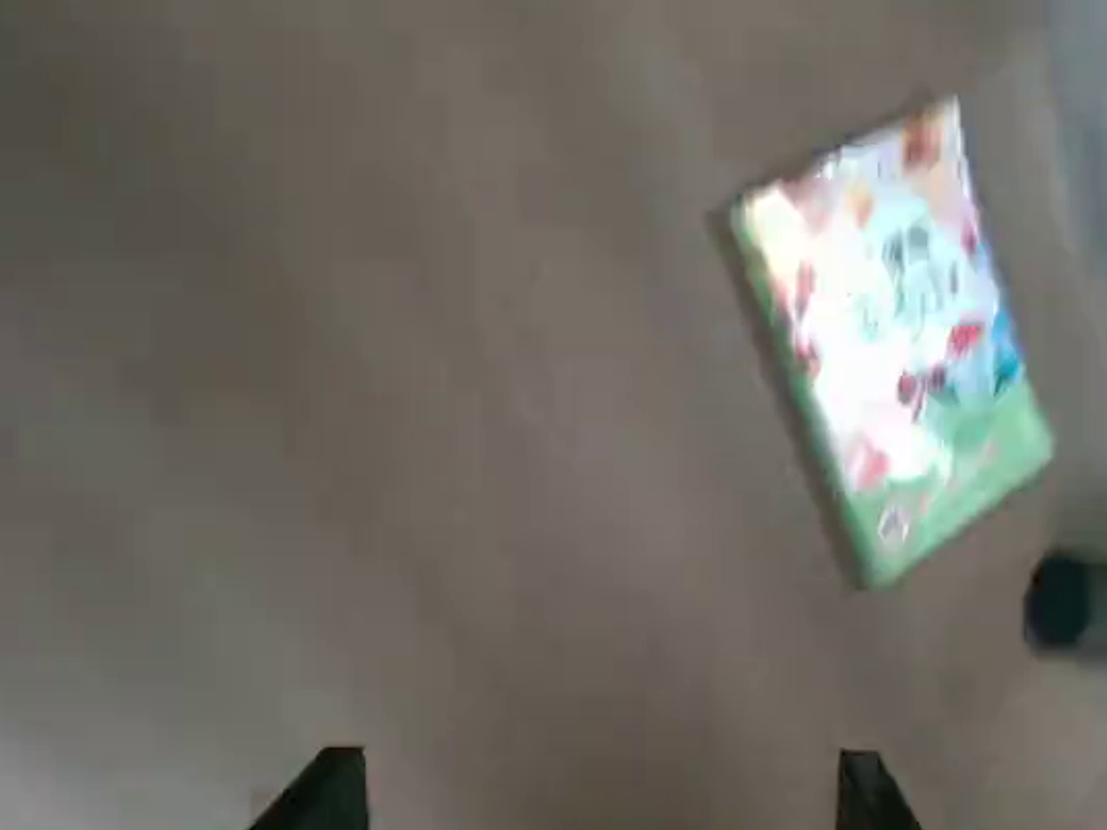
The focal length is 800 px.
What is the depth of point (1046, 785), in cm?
60.4
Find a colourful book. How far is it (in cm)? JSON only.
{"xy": [874, 275], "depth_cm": 46.9}
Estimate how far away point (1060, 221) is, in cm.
57.0
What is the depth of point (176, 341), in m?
0.31
